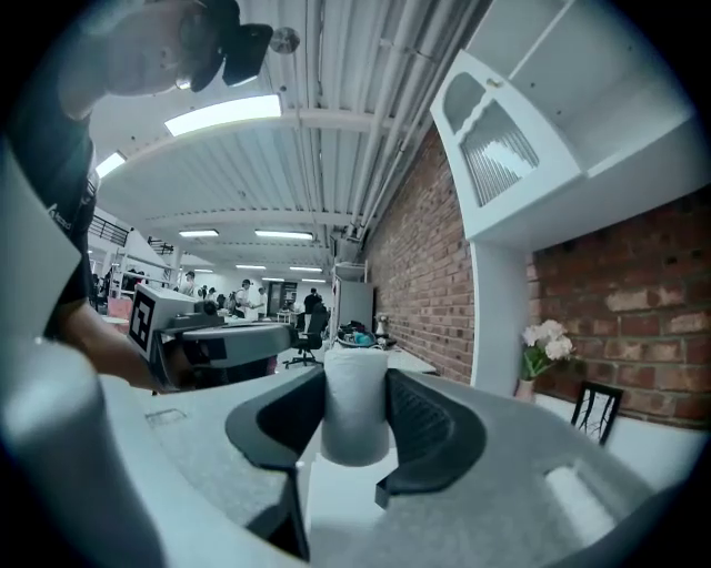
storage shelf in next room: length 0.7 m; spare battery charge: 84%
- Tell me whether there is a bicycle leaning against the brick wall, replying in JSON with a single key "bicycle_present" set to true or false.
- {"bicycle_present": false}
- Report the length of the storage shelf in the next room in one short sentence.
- The storage shelf in the next room is 0.7 m long.
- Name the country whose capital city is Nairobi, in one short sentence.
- Nairobi is the capital of Kenya.
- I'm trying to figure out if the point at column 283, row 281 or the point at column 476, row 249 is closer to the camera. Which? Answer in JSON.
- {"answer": "point at column 476, row 249"}
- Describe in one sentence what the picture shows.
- A fisheye view from a gripper shows its dark fingers around a white cylindrical object in a large, busy indoor workspace, with a person close by on the left and a brick wall and white cabinet on the right.
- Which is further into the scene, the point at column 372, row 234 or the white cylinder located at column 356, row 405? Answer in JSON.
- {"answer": "point at column 372, row 234"}
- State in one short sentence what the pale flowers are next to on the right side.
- The pale flowers are next to a dark-framed object, in front of the brick wall.
